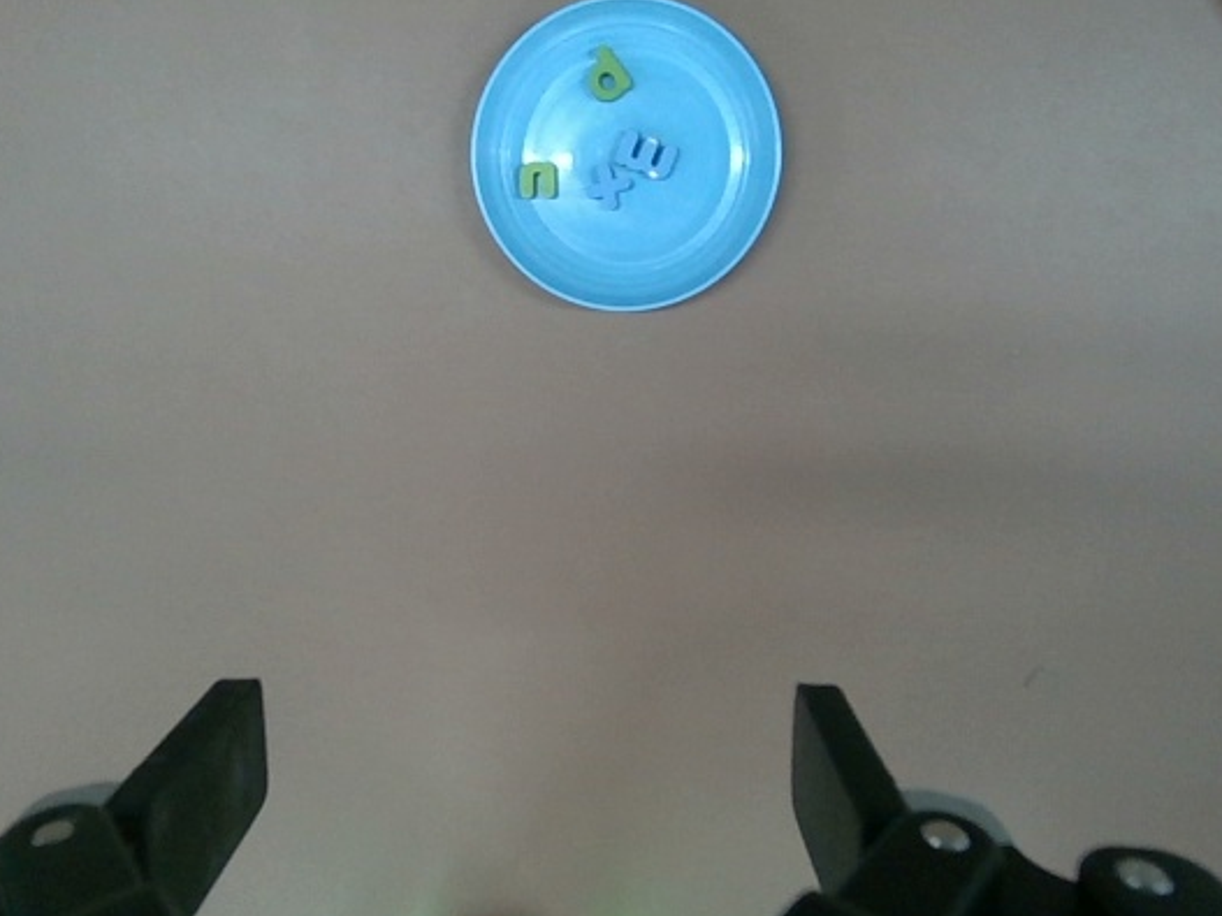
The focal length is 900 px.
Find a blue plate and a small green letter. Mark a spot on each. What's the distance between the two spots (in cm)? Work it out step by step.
Blue plate: at (627, 147), depth ≈ 59.7 cm
Small green letter: at (611, 82), depth ≈ 58.9 cm
Offset in the image plane ≈ 4.2 cm
Depth offset = 59.7 − 58.9 = 0.8 cm
Distance = √(offset in the image plane² + depth offset²) = √(4.2² + 0.8²) = 4.3 cm
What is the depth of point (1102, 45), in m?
0.582
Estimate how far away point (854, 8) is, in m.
0.582
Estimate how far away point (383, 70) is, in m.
0.599
